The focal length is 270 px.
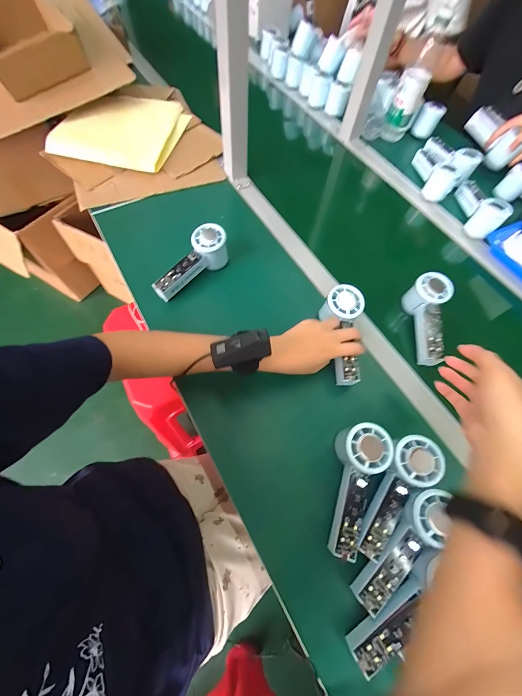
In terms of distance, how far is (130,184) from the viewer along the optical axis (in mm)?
607

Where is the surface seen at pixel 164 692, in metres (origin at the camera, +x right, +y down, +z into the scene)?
(-0.120, 0.429, 0.342)

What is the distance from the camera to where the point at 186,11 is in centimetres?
114.9

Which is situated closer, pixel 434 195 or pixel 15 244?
pixel 434 195

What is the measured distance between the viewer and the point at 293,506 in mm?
400

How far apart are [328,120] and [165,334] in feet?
2.565

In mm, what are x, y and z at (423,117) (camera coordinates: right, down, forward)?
(416, -591, 703)

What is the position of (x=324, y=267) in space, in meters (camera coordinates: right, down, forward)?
(0.257, -0.326, 1.109)

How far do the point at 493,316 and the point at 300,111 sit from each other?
79.0cm

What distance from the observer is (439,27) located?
55.7 centimetres

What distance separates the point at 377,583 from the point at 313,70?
1086 mm

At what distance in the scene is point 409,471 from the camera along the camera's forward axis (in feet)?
1.074

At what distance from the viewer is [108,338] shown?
34.1 cm

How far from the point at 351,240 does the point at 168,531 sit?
1.034 m

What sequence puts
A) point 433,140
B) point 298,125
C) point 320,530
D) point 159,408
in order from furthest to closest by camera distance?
point 298,125, point 433,140, point 159,408, point 320,530

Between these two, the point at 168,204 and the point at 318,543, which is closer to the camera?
the point at 318,543

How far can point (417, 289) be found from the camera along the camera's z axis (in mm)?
461

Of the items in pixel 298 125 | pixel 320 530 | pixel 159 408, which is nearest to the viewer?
pixel 320 530

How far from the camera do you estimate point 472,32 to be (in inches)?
32.41

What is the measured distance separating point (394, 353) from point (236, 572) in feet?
1.495

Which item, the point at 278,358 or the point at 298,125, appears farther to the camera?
the point at 298,125

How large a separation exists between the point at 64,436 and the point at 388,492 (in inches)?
45.84

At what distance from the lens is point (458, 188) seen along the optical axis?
621mm
